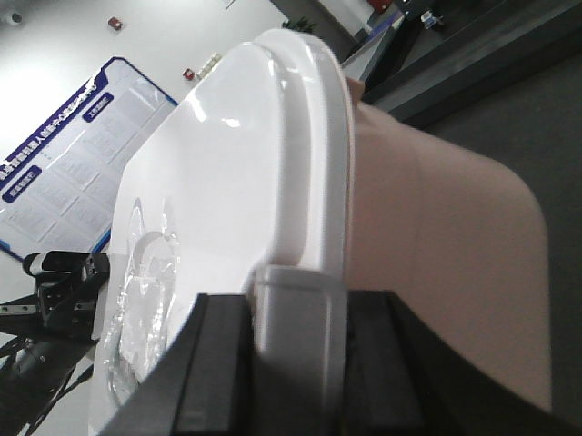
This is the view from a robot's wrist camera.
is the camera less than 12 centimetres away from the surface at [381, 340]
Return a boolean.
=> true
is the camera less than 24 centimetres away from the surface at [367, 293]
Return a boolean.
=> true
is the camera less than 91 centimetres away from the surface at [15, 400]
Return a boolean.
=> true
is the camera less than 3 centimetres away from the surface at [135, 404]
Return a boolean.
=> false
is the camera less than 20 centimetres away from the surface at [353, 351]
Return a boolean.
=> true
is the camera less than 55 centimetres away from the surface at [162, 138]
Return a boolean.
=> true
